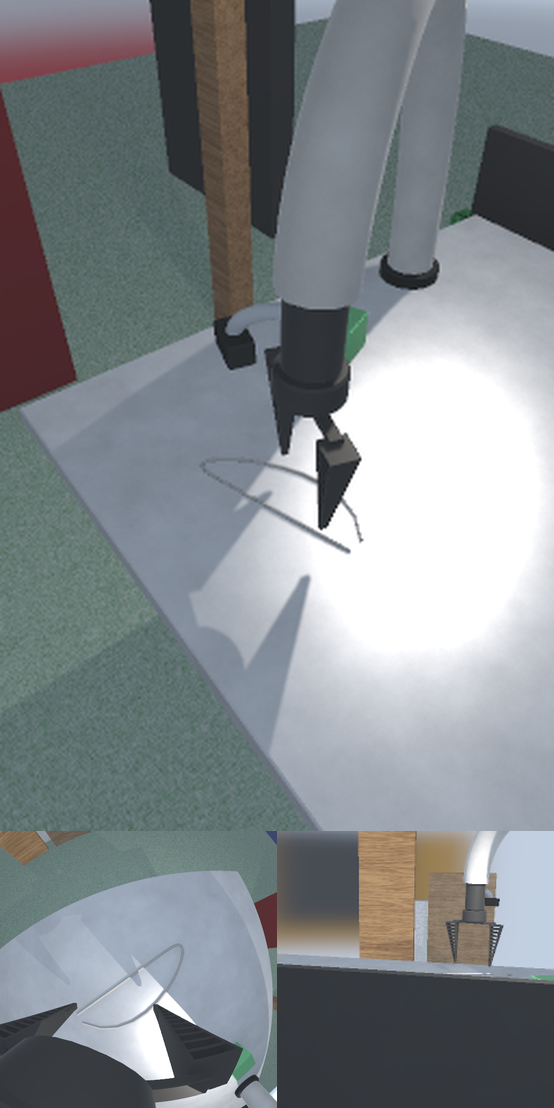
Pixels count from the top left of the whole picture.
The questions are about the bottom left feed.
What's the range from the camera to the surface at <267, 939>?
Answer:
about 0.935 m
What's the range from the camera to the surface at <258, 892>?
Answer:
about 1.075 m
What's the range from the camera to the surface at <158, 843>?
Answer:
about 1.025 m
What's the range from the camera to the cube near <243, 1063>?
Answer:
about 0.156 m
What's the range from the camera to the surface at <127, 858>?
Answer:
about 1.028 m
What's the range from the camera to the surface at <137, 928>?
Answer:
about 0.194 m
